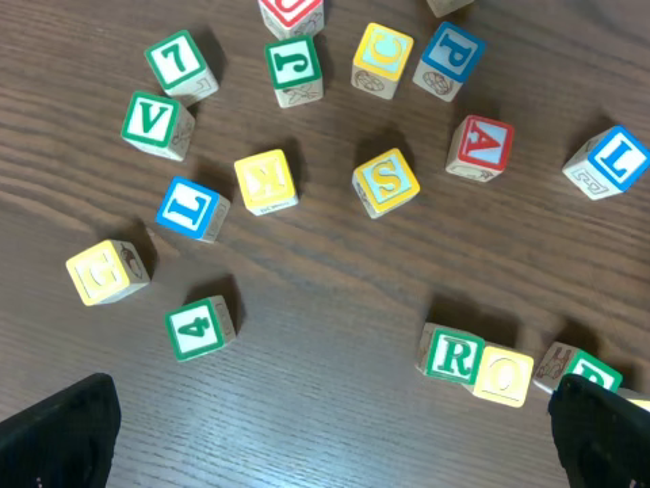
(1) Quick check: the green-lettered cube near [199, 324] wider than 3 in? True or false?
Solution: false
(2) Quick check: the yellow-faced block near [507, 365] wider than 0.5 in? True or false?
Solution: true
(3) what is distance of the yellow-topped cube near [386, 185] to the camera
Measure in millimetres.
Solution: approx. 259 mm
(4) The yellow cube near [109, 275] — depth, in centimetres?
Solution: approx. 25.6 cm
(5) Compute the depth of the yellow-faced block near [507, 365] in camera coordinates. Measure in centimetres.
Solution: approx. 25.1 cm
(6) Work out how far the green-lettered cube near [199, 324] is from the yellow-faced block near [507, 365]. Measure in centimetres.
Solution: approx. 17.8 cm
